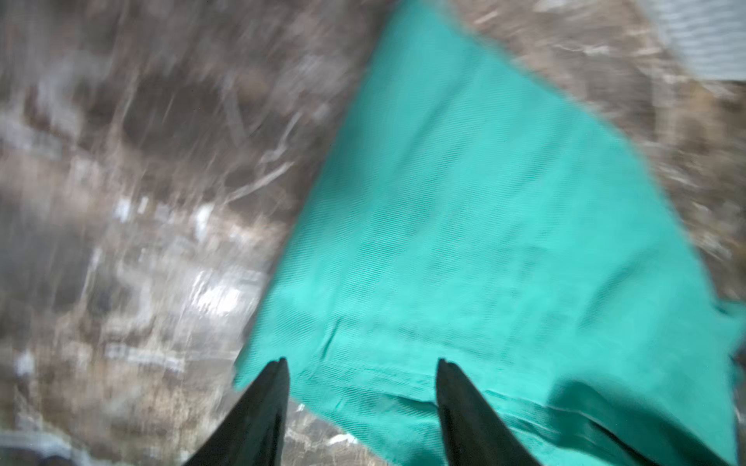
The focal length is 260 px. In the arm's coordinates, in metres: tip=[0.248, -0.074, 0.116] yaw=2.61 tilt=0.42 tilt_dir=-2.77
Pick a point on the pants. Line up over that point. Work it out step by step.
Pants: pixel (485, 222)
Going straight down, the gripper lands at: (333, 288)
Offset right in the image ≈ 0.112 m
Offset up in the image ≈ 0.040 m
Image right, in the arm's axes = (cos(yaw), sin(yaw)) = (cos(2.61), sin(2.61)) = (-0.862, 0.507)
Image up, in the arm's axes = (-sin(yaw), cos(yaw)) = (-0.507, -0.862)
Move = offset right × image right + offset up × image up = 0.112 × (-0.862, 0.507) + 0.040 × (-0.507, -0.862) = (-0.117, 0.022) m
Goal = tip + move = (0.248, -0.074) + (-0.117, 0.022) = (0.131, -0.052) m
Distance to move = √((-0.117)² + 0.022²) = 0.119 m
Lined up already (within 0.02 m)? 0.119 ≥ 0.02, so no
